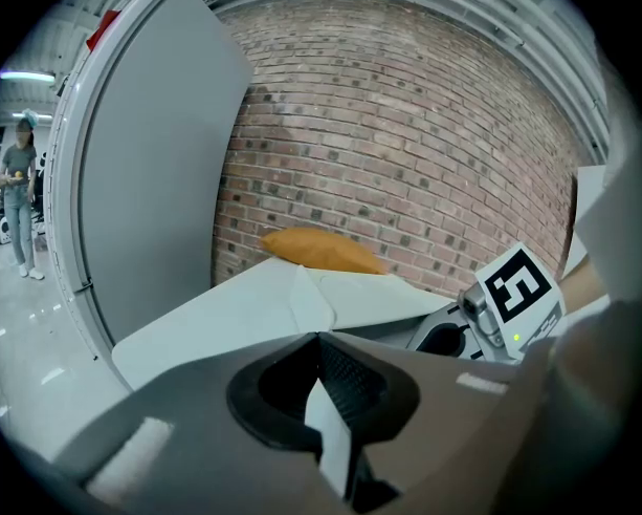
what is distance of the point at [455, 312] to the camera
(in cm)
15.6 centimetres
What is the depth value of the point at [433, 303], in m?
0.517 metres
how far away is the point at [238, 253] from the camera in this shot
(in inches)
27.4 inches
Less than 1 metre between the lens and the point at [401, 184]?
yes
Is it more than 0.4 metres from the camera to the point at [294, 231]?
yes
